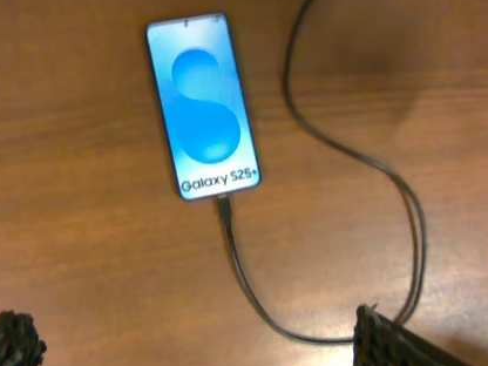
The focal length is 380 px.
tcp to the phone near column 194, row 65 along the approach axis, how far
Answer in a sentence.
The remaining forward travel before the fingers are even with the phone near column 194, row 65 is 29.3 centimetres.

What's the lateral misalignment of the phone near column 194, row 65 relative to the jaws? Answer in a sentence.
For the fingers to line up with the phone near column 194, row 65, the hand should shift 0.4 centimetres left.

